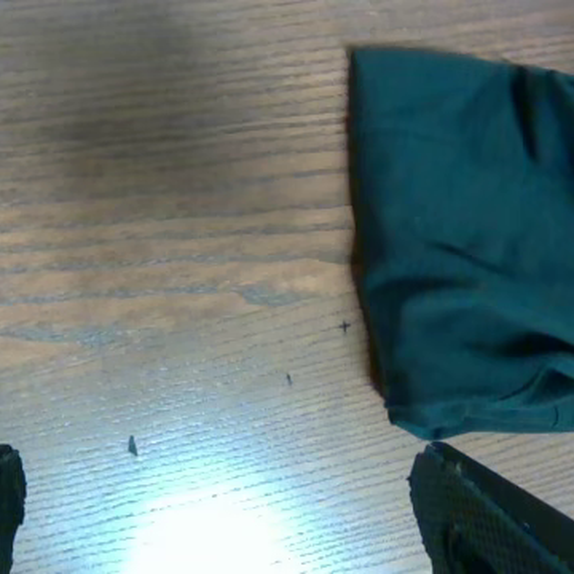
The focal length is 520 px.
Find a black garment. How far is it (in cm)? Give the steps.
Position in the image: (541, 335)
Opposite edges: (538, 70), (538, 431)
Size in pixels = 431 - 70 = 361 px
Actual size ≈ 19.3 cm
Distance = focal length * actual size / size in pixels = 520 * 19.3 / 361 = 27.8 cm
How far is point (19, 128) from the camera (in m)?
0.245
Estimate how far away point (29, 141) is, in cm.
24.5
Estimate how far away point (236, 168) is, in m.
0.258
